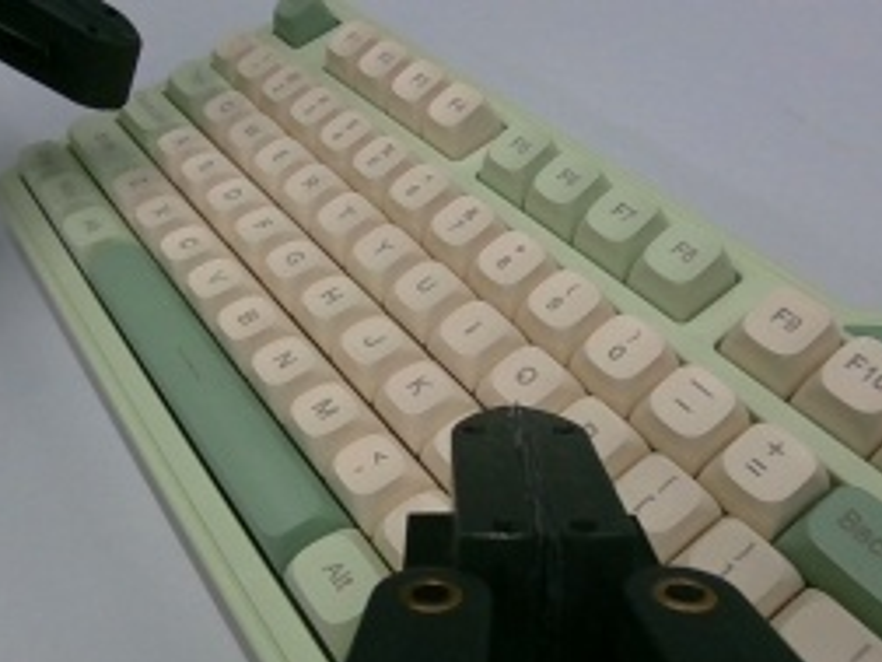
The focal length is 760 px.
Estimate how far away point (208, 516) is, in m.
0.16
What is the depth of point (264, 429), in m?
0.17
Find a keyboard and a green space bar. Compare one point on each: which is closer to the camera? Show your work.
Keyboard: pixel (341, 257), depth ≈ 19.9 cm
Green space bar: pixel (285, 506), depth ≈ 15.5 cm
Comparison: 15.5 < 19.9
Closer to the camera: green space bar
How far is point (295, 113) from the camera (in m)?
0.23
